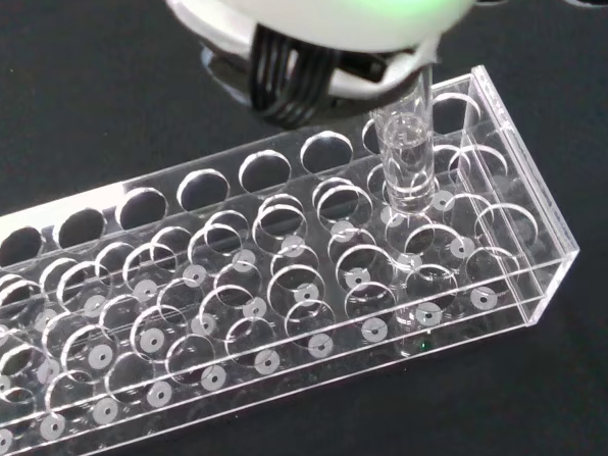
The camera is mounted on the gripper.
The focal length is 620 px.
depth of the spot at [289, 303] It's 0.273 metres away.
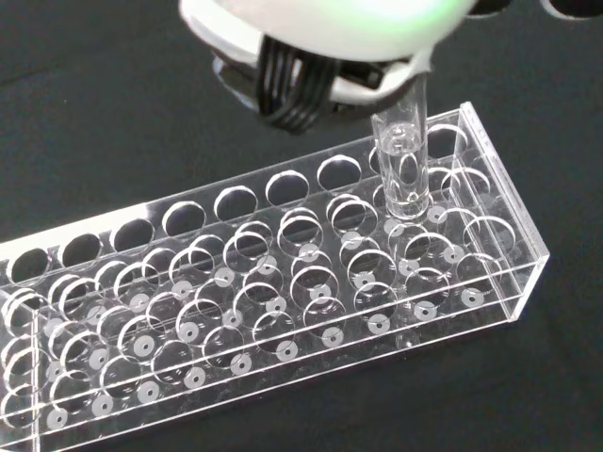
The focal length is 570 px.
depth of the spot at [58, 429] It's 0.290 metres away.
